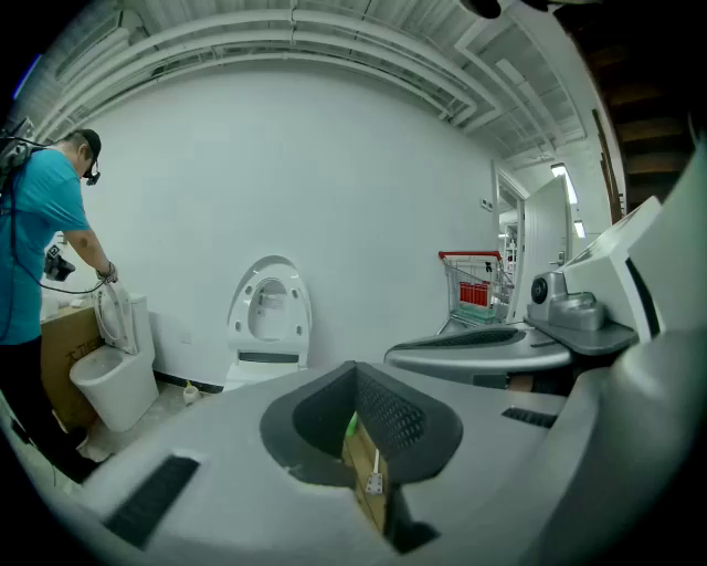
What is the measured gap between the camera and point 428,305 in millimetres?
1241

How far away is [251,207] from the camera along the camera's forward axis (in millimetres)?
856

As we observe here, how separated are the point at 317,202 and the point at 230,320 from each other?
825 mm

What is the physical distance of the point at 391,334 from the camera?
3.845ft

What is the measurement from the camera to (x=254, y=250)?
881 mm

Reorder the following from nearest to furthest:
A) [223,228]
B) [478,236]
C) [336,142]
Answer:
1. [223,228]
2. [336,142]
3. [478,236]

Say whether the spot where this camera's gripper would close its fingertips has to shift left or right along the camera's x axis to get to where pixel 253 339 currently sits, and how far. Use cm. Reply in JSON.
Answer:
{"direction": "left", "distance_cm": 54.1}

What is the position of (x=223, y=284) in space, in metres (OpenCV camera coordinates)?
(-0.784, 0.023, 0.858)

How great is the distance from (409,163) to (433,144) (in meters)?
0.41

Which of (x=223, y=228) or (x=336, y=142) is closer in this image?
(x=223, y=228)

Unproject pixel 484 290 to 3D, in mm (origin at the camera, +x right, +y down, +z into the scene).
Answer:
(921, 66, 1008)

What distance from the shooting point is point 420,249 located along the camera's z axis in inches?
46.15

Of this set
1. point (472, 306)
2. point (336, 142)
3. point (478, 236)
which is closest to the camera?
point (336, 142)

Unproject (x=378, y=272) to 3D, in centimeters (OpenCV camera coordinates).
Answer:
(16.0, -5.6, 109.6)

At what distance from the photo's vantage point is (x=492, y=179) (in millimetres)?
1389

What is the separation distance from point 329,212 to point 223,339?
41.65 inches

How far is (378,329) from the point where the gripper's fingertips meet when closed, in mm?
1081

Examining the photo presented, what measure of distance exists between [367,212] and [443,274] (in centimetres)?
77.9

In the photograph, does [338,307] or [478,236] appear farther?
[478,236]

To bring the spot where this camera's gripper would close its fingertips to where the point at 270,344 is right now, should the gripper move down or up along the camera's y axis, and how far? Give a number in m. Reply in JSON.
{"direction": "down", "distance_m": 0.286}

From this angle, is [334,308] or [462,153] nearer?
[334,308]

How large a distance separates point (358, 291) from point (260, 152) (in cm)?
111.6

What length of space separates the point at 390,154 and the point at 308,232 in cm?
85.4

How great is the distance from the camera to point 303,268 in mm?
958

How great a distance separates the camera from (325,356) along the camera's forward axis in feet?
3.46

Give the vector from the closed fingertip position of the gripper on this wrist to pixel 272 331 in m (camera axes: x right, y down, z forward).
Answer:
(-0.455, 0.221, 0.730)

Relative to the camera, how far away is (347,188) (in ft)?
3.25
